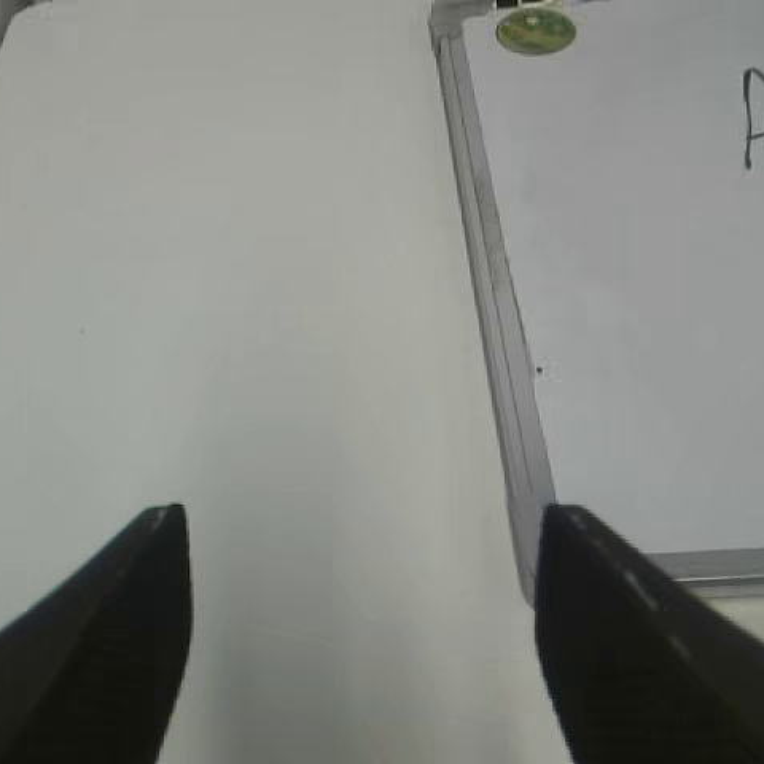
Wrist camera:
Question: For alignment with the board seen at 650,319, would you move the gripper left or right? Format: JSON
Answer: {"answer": "right"}

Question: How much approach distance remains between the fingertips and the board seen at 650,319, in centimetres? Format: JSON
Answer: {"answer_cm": 27.5}

